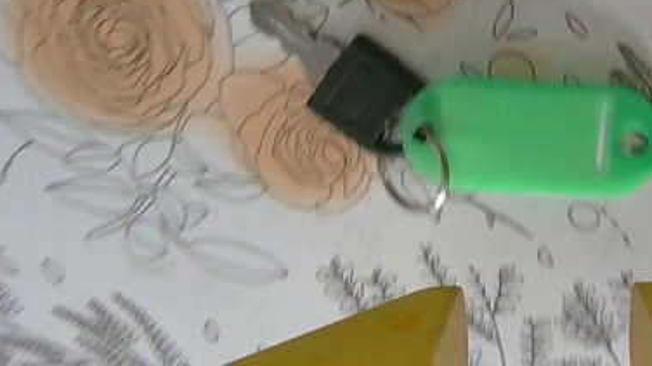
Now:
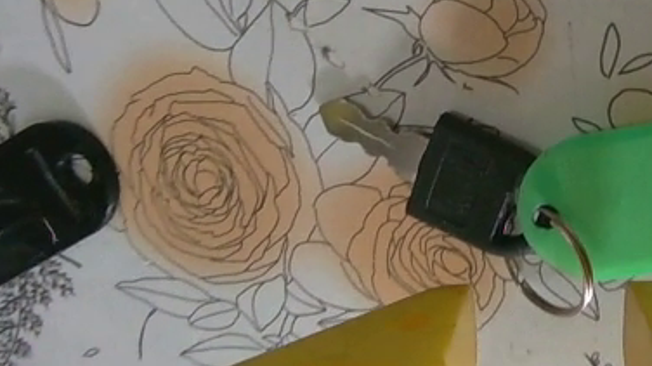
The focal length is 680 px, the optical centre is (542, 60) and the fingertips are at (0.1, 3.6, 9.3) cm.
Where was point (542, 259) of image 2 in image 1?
[409, 166]
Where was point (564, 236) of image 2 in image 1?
[435, 152]
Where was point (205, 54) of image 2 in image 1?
out of view
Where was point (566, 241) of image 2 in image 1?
[435, 157]
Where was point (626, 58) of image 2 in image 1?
[514, 27]
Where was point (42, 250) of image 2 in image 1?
out of view
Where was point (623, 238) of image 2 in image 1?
[478, 162]
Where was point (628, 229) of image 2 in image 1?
[483, 157]
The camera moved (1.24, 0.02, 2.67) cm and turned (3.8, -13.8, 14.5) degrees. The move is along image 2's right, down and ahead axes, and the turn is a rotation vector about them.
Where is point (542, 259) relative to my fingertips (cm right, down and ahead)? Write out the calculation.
Match in image 1: (409, 166)
Lens distortion: small
Without the rotation = (409, 166) rotated by (-3.8, 13.8, -14.5) degrees = (609, 220)
Parallax in x = 609 - 542 = 67 px
Pixels from centre = 609 - 542 = 67 px
Depth = (focal length × move right - pixels from centre × move ahead) / parallax = (680 × 1.24 - 67 × 2.67) / 67 = (843.2 - 178.89) / 67 = 664.31 / 67 = 9.9 cm
Right of the camera = (x - centre x) × depth / focal length = (542 - 542) × 9.9 / 680 = 0.0 cm
Down from the camera = (y - centre y) × depth / focal length = (259 - 60) × 9.9 / 680 = 2.9 cm
From the fingertips = (right, down, depth) - fingertips = (0.0, 2.9, 9.9) - (0.1, 3.6, 9.3) = (-0.1, -0.7, 0.6) cm
If I closed now, would that point be between the fingertips? maybe
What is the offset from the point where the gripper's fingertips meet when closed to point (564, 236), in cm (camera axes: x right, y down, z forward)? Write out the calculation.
Match in image 1: (435, 152)
Lens distortion: small
Without the rotation = (435, 152) rotated by (-3.8, 13.8, -14.5) degrees = (630, 201)
Parallax in x = 630 - 564 = 66 px
Pixels from centre = 630 - 542 = 88 px
Depth = (focal length × move right - pixels from centre × move ahead) / parallax = (680 × 1.24 - 88 × 2.67) / 66 = (843.2 - 234.96) / 66 = 608.24 / 66 = 9.2 cm
Right of the camera = (x - centre x) × depth / focal length = (564 - 542) × 9.2 / 680 = 0.3 cm
Down from the camera = (y - centre y) × depth / focal length = (236 - 60) × 9.2 / 680 = 2.4 cm
From the fingertips = (right, down, depth) - fingertips = (0.3, 2.4, 9.2) - (0.1, 3.6, 9.3) = (0.2, -1.2, -0.1) cm
If I closed now, would that point be between the fingertips? maybe
